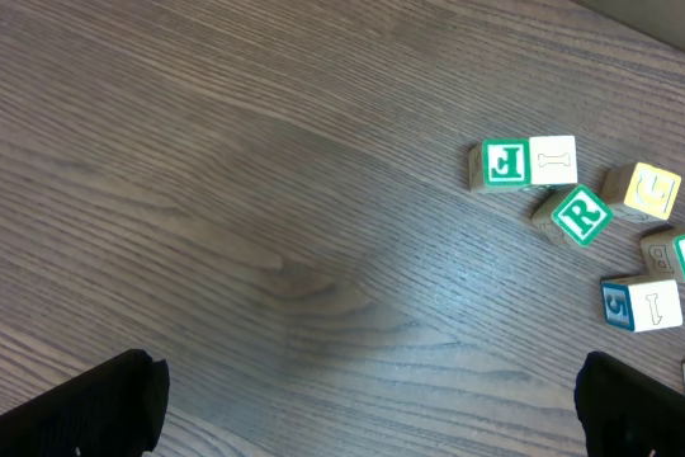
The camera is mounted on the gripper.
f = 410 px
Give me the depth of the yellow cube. 0.258 meters.
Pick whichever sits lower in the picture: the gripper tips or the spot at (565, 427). The spot at (565, 427).
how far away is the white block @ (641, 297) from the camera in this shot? 0.254 meters.
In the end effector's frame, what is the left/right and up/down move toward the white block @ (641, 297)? Right: 0.179 meters; down: 0.077 meters.
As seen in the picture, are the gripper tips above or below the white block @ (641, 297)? Below.
